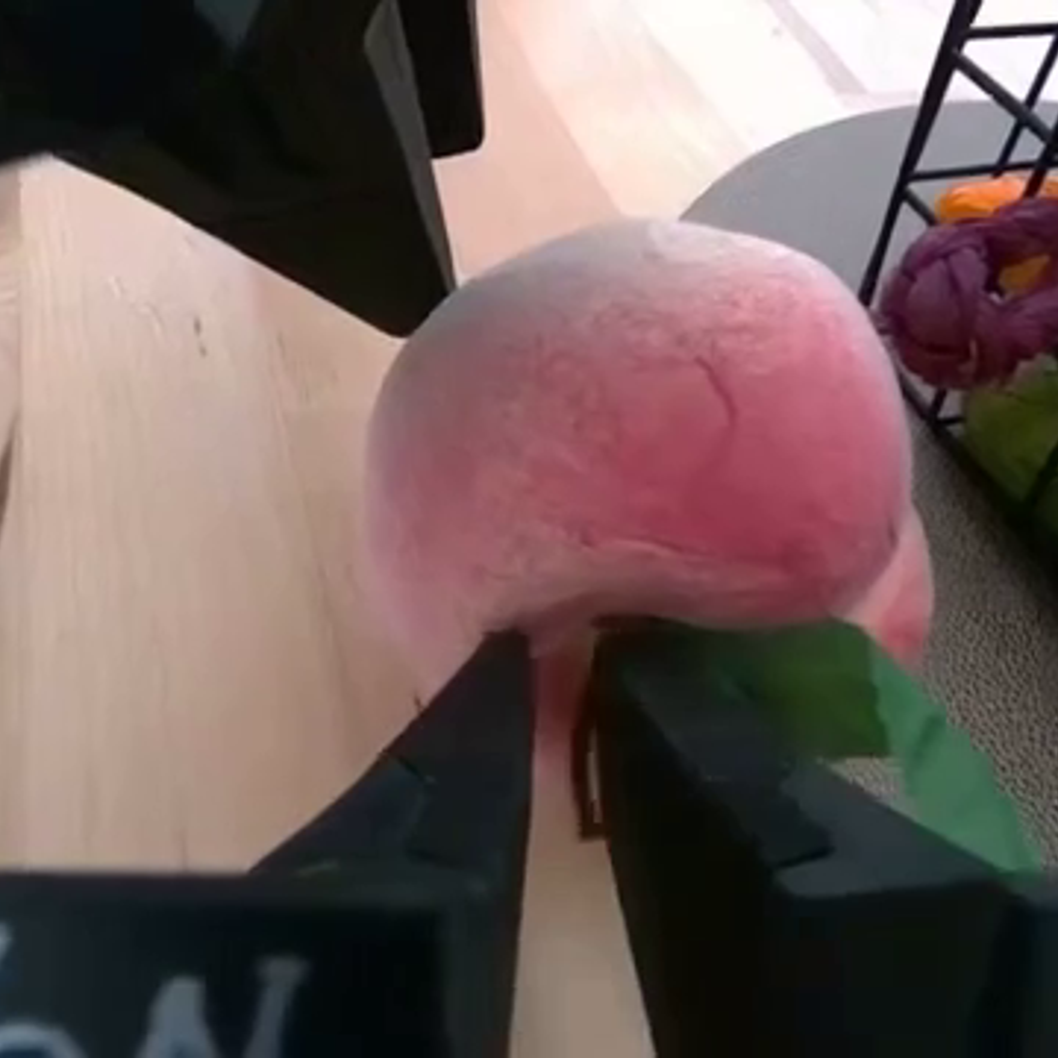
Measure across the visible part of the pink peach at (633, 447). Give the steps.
True span ≈ 5.6 cm
Edges: (366, 461), (909, 433)
Span in the image = √((909 − 366)² + (461 − 433)²) = 544 px
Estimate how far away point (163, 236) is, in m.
0.21
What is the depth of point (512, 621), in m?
0.10
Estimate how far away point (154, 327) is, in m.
0.19
